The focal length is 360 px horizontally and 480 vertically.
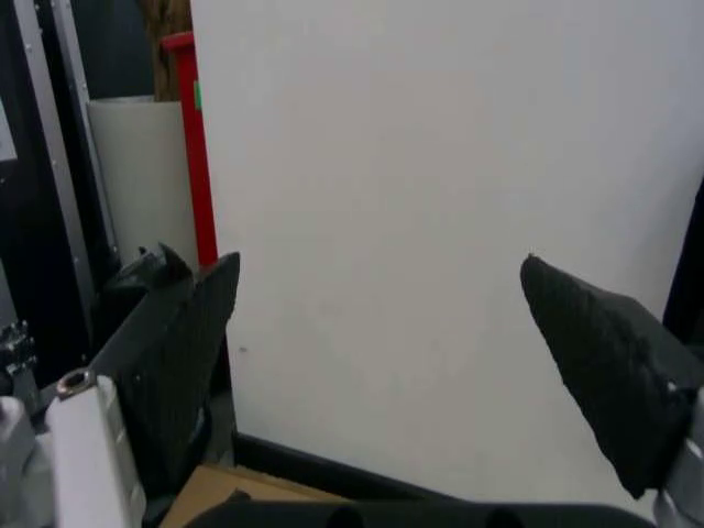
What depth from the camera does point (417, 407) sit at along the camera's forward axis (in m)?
0.53

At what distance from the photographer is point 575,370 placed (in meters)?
0.10

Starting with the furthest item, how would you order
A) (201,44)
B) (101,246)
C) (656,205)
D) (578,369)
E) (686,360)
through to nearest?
(101,246) > (201,44) > (656,205) > (578,369) > (686,360)

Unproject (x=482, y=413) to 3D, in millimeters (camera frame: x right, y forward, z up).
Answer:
(189, 501, -153)

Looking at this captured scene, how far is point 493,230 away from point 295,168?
26.6cm

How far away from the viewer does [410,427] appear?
0.54 metres

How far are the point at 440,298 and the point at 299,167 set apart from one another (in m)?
0.23

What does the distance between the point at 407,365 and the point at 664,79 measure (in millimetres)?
374

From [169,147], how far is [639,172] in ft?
2.62

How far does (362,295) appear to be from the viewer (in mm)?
512

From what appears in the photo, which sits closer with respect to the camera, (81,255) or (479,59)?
(479,59)

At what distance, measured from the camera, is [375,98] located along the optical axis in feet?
1.44

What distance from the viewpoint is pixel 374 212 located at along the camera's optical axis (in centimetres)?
47.5

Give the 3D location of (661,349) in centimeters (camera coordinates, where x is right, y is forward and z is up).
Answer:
(6.9, 7.8, -1.3)

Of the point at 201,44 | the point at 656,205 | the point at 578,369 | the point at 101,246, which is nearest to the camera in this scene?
the point at 578,369

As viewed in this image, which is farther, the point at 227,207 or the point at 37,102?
the point at 37,102

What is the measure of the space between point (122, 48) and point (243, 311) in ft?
2.42

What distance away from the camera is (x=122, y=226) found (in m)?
0.82

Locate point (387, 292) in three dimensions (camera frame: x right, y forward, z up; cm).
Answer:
(5.5, 49.9, -2.5)

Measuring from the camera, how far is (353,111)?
0.45 metres

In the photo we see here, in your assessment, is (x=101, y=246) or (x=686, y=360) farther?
(x=101, y=246)

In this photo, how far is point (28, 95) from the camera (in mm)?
683

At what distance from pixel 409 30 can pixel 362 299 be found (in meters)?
0.27
